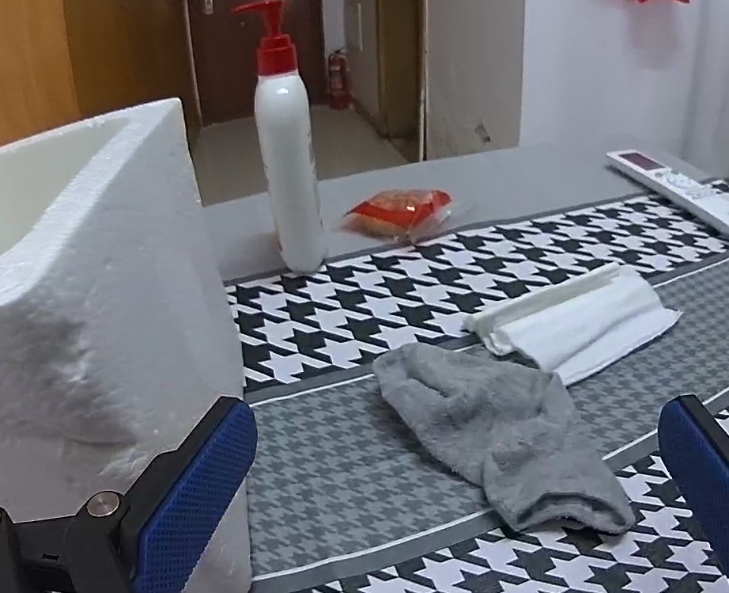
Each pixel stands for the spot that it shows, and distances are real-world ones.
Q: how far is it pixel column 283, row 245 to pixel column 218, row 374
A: 15.7 cm.
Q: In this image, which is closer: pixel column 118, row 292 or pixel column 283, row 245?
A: Pixel column 118, row 292.
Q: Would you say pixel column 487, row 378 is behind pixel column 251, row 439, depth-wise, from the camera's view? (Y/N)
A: Y.
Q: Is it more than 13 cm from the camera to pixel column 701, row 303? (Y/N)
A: Y.
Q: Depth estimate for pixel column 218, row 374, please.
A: 22.5 cm.
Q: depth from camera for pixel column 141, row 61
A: 181.2 cm.
